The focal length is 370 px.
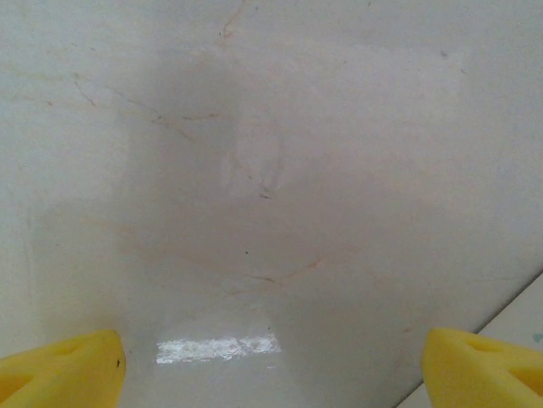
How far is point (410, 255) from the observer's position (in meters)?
0.114

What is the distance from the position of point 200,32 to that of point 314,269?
68 mm

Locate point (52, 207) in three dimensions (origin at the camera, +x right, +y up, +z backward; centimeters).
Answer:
(-5.2, -0.1, -8.7)

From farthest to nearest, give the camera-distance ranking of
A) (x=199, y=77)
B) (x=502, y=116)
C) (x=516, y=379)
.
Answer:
(x=502, y=116) > (x=199, y=77) > (x=516, y=379)

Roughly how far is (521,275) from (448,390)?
0.216 feet

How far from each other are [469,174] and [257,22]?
0.075 m

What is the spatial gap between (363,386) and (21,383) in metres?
0.098

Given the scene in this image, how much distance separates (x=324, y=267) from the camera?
108mm

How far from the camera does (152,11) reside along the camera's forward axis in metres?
0.082

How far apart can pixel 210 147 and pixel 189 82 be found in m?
0.016

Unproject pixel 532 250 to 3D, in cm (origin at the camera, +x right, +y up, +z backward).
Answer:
(8.8, -1.6, -12.5)

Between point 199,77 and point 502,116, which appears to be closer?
point 199,77

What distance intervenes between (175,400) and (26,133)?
0.082 m

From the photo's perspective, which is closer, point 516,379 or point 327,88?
point 516,379

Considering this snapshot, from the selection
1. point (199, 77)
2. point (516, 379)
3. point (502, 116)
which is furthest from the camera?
point (502, 116)

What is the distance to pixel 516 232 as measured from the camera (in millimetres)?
121

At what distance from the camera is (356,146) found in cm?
10.1

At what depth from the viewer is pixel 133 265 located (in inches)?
3.73

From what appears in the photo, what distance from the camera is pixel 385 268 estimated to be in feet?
0.370

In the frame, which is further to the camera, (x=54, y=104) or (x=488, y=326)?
(x=488, y=326)

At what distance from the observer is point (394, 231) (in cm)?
11.0

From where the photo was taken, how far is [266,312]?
0.107 meters

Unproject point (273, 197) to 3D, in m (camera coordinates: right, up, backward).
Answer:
(0.000, 0.002, -0.099)
